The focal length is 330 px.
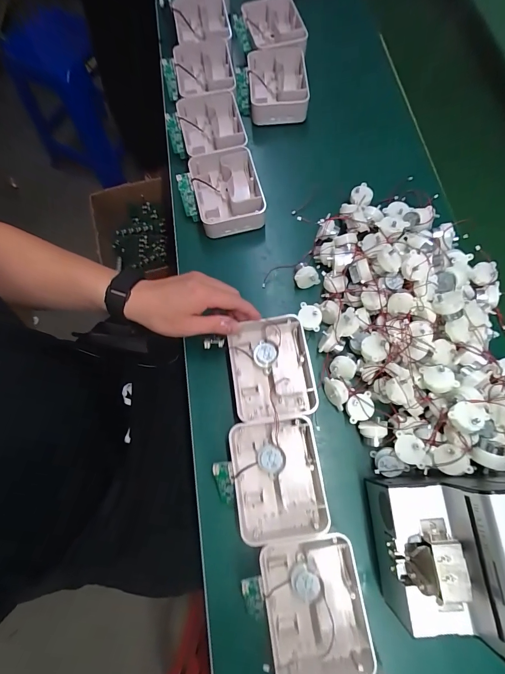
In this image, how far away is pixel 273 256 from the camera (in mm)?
498

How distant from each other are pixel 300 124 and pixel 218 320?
42.5cm

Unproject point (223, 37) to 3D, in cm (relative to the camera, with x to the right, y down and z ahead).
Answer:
(-5.4, -55.2, 60.4)

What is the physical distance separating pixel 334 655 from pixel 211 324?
1.232 feet

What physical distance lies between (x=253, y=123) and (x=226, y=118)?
0.165 ft

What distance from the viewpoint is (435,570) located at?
0.946 feet

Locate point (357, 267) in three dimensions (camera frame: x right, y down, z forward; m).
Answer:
(0.137, -0.091, 0.428)

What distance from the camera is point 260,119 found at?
58.0 centimetres

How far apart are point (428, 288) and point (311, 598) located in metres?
0.377

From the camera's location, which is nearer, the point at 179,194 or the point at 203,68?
the point at 179,194

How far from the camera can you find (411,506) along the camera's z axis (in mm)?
323

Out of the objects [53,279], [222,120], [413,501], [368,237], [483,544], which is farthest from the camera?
[222,120]

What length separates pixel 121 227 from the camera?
1098mm

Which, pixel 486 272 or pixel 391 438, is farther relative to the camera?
pixel 486 272

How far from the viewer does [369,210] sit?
0.488 meters

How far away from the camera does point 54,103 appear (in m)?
1.169

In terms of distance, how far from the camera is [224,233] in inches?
19.86

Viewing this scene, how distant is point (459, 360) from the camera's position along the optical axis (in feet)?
1.299

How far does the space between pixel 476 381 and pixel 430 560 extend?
201 millimetres

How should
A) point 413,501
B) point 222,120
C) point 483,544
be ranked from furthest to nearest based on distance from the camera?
1. point 222,120
2. point 413,501
3. point 483,544

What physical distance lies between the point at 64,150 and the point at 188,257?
3.808ft

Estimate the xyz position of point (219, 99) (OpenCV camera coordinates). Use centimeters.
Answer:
(-5.5, -40.2, 55.5)

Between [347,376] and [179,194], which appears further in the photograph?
[179,194]
